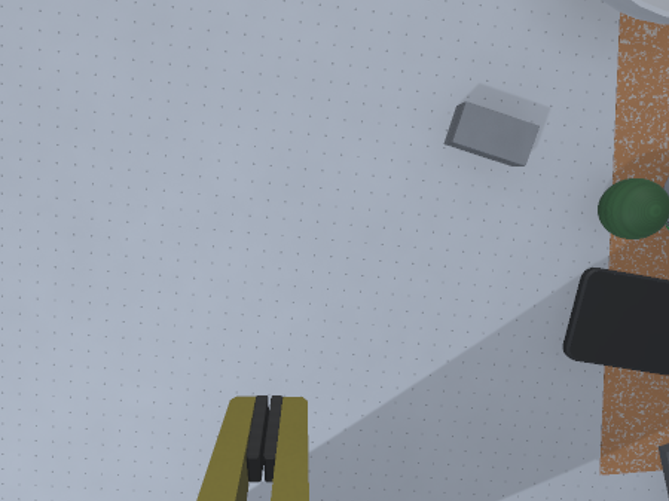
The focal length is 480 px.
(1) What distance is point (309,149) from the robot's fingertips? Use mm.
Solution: 258
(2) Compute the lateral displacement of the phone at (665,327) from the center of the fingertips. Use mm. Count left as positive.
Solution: -271
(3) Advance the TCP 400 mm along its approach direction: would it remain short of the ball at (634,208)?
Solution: Nope.
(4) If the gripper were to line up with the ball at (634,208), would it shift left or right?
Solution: right
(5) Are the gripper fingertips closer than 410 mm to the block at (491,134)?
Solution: Yep.
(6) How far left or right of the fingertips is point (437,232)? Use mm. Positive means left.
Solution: -95
